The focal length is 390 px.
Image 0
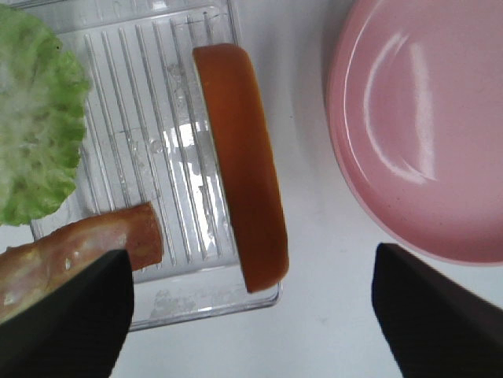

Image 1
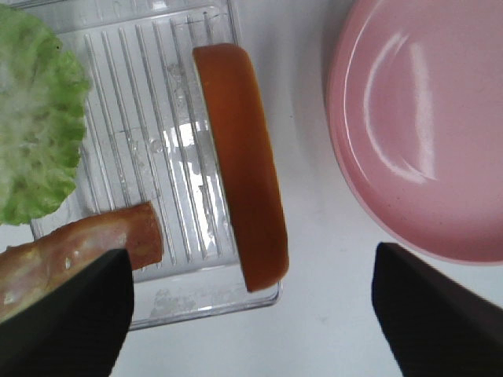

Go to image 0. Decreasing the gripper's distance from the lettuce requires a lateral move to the left.
